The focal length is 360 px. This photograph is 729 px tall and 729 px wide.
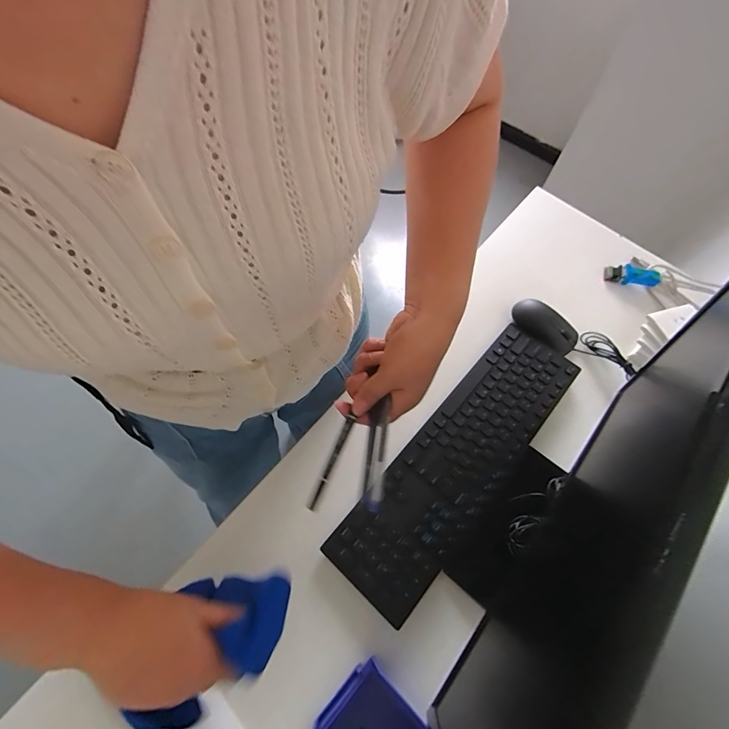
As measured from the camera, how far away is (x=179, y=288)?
195 mm

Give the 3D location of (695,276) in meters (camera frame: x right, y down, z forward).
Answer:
(0.565, -0.151, 0.621)

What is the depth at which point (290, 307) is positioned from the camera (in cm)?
26.0

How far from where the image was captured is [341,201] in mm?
213

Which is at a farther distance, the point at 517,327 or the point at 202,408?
the point at 517,327

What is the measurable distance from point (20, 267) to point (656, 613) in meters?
0.561

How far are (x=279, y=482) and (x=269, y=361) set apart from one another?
21.4 centimetres

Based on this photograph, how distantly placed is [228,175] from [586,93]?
1535 millimetres

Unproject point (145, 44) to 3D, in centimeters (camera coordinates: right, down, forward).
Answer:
(-7.6, -11.1, 12.7)

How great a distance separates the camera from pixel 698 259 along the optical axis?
572 mm

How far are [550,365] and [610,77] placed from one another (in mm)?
1041

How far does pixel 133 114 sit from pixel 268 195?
6.4cm

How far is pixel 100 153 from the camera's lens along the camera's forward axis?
5.56 inches

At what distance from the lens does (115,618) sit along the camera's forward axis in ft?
0.916

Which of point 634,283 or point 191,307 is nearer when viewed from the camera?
point 191,307

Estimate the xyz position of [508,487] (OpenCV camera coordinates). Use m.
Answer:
(0.188, 0.161, 0.476)

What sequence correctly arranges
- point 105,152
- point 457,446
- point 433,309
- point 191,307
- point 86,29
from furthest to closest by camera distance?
point 457,446, point 433,309, point 191,307, point 105,152, point 86,29

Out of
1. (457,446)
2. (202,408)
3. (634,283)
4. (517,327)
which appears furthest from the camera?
(634,283)

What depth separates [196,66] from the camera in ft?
0.457

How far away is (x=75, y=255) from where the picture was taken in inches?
6.44

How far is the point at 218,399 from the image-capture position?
36.6cm

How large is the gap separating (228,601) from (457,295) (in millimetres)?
347
